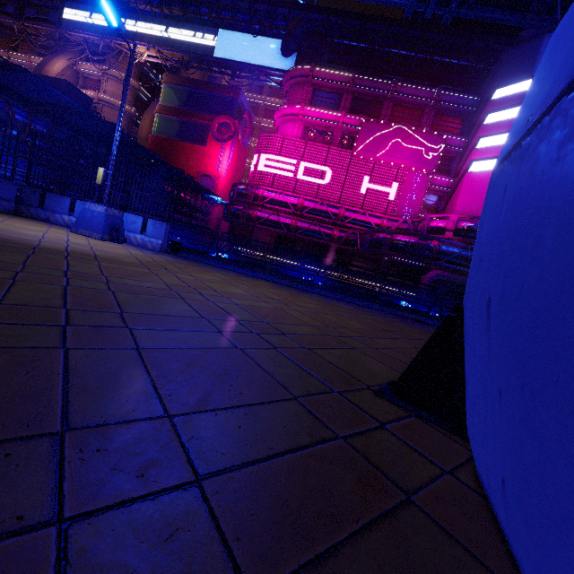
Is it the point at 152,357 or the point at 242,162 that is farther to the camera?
the point at 242,162

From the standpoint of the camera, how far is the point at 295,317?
15.7ft

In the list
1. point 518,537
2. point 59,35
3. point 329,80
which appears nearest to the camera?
point 518,537

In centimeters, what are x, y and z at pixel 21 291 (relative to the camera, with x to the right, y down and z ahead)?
(-252, 5, 272)

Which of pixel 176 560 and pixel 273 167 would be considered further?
pixel 273 167

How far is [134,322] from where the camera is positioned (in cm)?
270

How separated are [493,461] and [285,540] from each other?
3.09 feet

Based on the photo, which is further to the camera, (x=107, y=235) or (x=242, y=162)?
(x=242, y=162)

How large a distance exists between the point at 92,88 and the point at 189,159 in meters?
24.9

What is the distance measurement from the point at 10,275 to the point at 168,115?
53985 millimetres

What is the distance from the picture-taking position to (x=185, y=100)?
46125mm

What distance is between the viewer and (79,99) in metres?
36.3

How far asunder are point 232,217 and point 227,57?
24595mm

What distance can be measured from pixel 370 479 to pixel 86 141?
95.6 feet

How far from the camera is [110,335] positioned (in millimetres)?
2277

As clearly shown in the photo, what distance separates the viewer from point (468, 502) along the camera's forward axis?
1.44 m

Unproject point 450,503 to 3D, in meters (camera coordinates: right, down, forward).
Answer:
(0.80, 1.06, 1.40)

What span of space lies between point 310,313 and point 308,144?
1352 inches

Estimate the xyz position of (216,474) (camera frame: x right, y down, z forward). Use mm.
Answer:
(-297, 793, 1211)

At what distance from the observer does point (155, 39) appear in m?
43.8

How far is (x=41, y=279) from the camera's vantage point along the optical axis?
10.7ft

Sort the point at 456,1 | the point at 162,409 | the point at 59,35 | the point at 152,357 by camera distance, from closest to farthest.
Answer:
the point at 162,409 < the point at 152,357 < the point at 456,1 < the point at 59,35

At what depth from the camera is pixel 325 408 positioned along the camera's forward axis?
6.61ft
